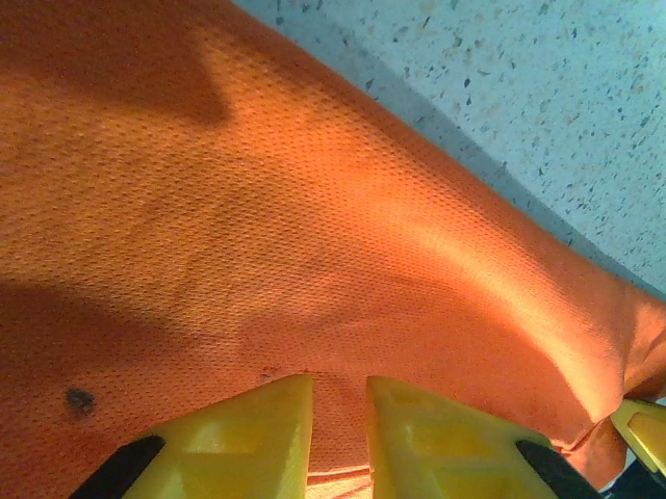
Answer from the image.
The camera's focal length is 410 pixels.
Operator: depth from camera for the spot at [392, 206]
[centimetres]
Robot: 10.5 centimetres
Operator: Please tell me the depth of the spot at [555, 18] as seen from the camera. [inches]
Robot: 4.3 inches
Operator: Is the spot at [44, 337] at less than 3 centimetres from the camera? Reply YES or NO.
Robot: NO
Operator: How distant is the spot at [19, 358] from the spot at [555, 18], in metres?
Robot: 0.150 metres
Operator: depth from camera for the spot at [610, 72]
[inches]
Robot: 5.2 inches
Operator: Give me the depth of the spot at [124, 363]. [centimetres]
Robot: 8.8 centimetres
